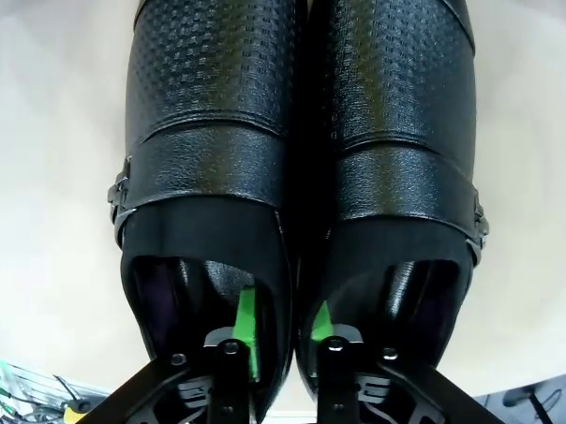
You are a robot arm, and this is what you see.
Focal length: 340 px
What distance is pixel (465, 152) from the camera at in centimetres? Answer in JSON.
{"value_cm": 11.5}

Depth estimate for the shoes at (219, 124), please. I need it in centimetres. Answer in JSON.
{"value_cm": 10.4}

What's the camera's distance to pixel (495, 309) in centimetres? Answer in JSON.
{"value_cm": 22.2}

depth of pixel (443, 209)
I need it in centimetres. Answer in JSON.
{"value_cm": 10.0}

